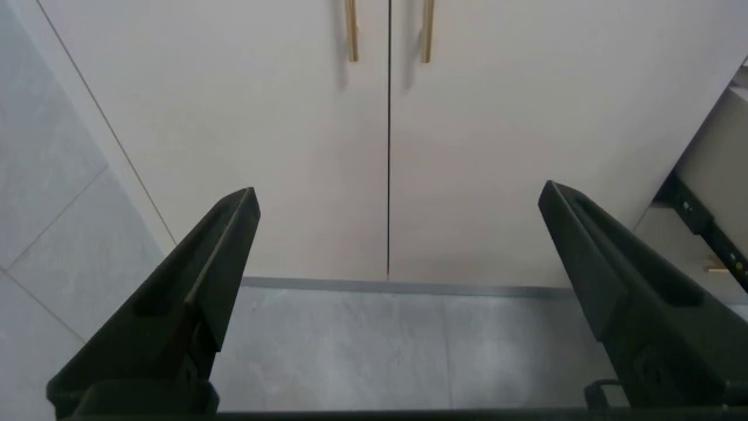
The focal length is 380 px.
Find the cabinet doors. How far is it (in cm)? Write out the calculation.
Position in the image: (503, 139)
Edges: (392, 143), (687, 143)
Apparent span = 687 - 392 = 295 px
True span ~ 41.6 cm
Depth = focal length * true span / apparent span = 380 * 41.6 / 295 = 53.6 cm
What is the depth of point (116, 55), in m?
0.487
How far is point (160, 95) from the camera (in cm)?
52.4
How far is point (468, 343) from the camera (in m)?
0.839
